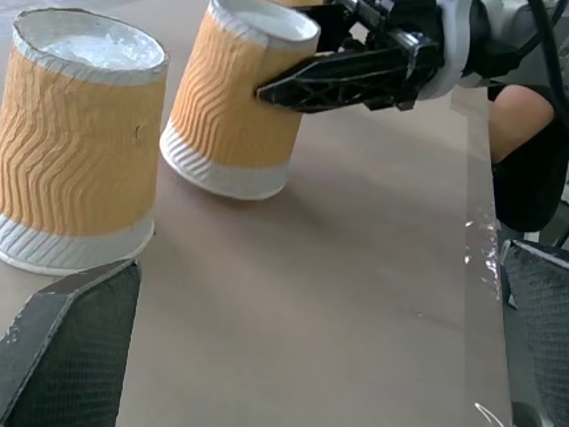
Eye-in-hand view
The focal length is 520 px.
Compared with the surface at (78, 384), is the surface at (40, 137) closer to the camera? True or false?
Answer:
False
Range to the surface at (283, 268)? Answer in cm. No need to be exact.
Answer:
25 centimeters
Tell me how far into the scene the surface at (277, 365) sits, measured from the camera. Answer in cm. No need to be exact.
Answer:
20 centimeters
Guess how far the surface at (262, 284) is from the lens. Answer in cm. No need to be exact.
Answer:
23 centimeters
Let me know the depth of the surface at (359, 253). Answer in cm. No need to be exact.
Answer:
28 centimeters
